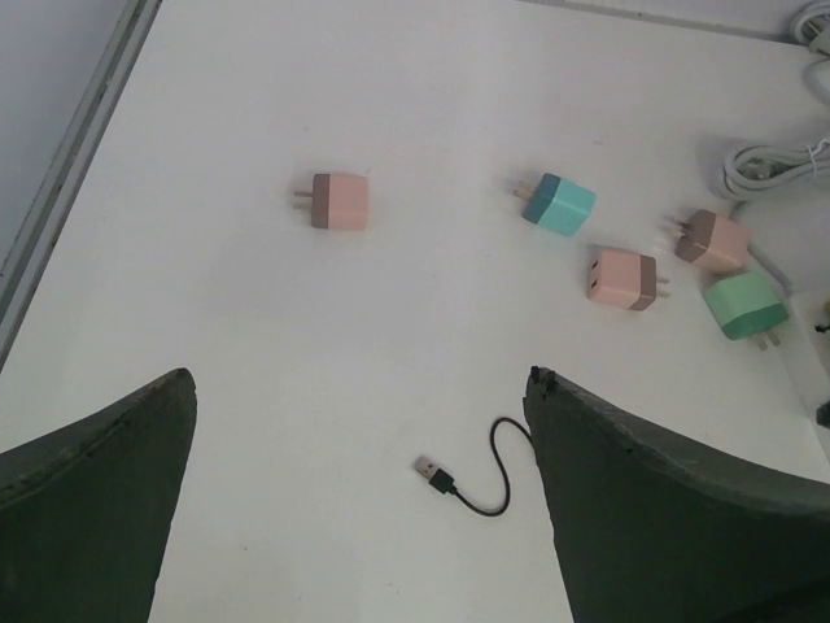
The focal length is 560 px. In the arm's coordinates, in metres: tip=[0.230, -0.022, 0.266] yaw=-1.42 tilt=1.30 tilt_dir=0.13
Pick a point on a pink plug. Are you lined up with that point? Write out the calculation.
Pink plug: pixel (341, 191)
Spot straight below the gripper: (345, 490)
Offset right in the image ~ -0.006 m
Offset up in the image ~ 0.228 m
Image right, in the arm's axes = (cos(yaw), sin(yaw)) = (cos(-1.42), sin(-1.42)) = (0.150, -0.989)
Image up, in the arm's axes = (-sin(yaw), cos(yaw)) = (0.989, 0.150)
Move = offset right * image right + offset up * image up = -0.006 * (0.150, -0.989) + 0.228 * (0.989, 0.150) = (0.225, 0.040) m
Target = tip + move = (0.230, -0.022) + (0.225, 0.040) = (0.455, 0.018) m
Distance to move = sqrt(0.225**2 + 0.040**2) = 0.229 m
Lined up (within 0.02 m)? 0.229 >= 0.02, so no
